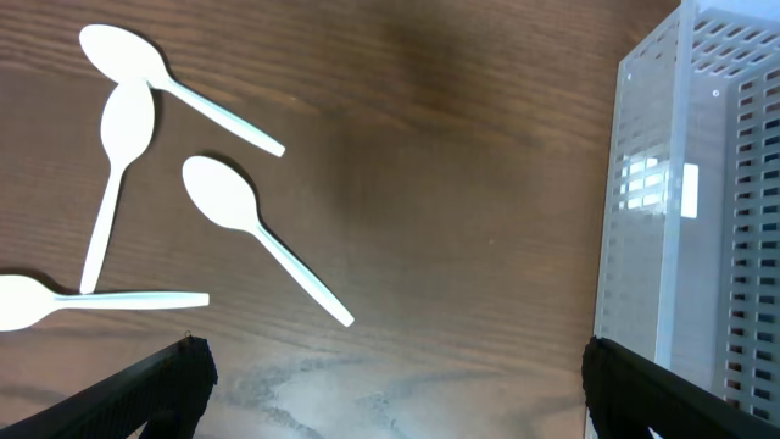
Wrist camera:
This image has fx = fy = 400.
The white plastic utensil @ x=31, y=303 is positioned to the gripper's left.
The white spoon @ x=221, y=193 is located 24 cm from the end effector's fingertips.
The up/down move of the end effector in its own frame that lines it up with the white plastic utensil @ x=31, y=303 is 10 cm down.
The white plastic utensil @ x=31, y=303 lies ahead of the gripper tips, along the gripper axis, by 15 cm.
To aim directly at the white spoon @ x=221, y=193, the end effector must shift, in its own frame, down.
